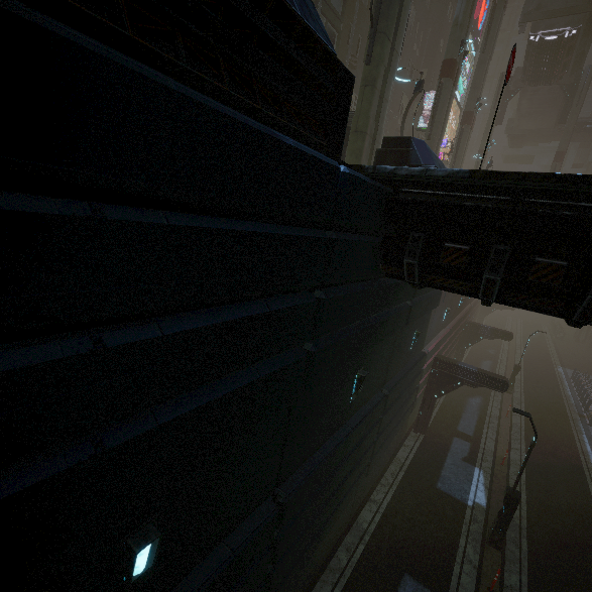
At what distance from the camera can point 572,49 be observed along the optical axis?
32507 mm

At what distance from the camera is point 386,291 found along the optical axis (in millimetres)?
7748

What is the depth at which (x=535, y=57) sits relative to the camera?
33.2 m

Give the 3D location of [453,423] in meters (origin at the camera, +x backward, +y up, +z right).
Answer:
(-20.96, -8.29, 10.21)

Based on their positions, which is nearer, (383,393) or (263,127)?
(263,127)

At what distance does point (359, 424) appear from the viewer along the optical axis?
355 inches

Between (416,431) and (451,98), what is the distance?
864 inches

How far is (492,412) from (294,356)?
2418cm

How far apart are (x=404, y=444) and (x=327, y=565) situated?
8845mm

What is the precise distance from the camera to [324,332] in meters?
5.48

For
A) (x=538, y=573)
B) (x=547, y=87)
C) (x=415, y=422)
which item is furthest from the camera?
(x=547, y=87)

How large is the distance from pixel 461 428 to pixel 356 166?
20654 millimetres

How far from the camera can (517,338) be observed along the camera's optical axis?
4522 cm

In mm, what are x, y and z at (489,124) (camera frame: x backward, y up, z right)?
(-38760, 19796, 22438)

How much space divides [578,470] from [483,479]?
677 cm

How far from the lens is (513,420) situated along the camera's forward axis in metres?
22.7

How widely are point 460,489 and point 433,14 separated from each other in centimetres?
4082

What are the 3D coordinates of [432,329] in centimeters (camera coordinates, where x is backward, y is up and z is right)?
(-1622, -169, 678)

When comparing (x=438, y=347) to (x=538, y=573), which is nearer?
(x=538, y=573)

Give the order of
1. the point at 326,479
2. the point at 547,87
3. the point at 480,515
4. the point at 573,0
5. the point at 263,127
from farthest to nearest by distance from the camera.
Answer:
1. the point at 547,87
2. the point at 573,0
3. the point at 480,515
4. the point at 326,479
5. the point at 263,127

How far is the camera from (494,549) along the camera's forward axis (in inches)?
489

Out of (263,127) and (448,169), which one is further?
(448,169)

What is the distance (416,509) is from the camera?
13653 mm
